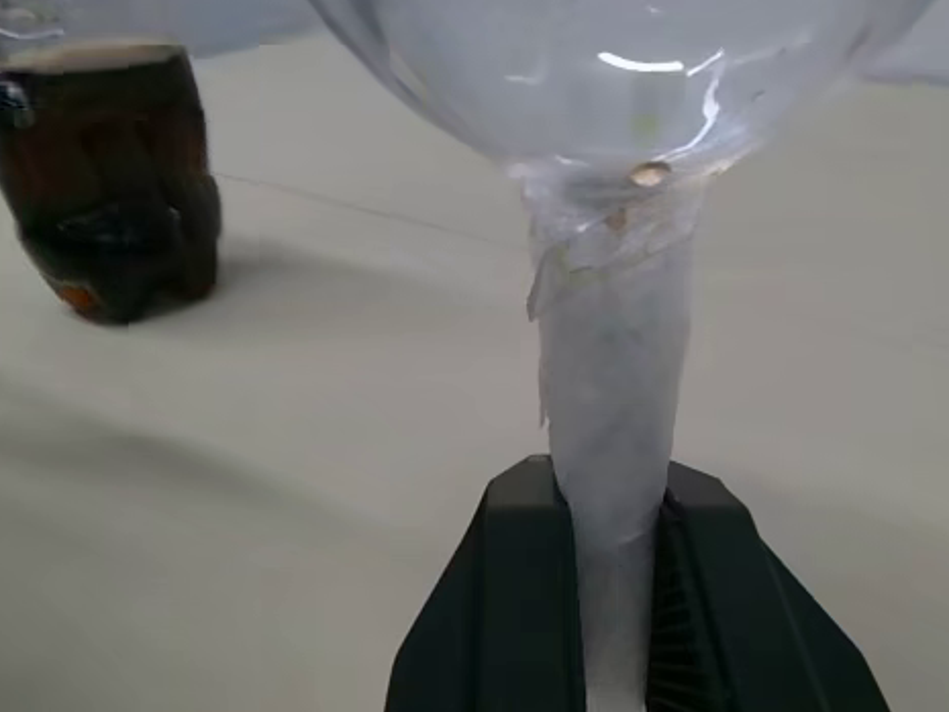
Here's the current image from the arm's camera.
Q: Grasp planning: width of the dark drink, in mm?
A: 66
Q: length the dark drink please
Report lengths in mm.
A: 94
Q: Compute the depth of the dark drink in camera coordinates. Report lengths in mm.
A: 269
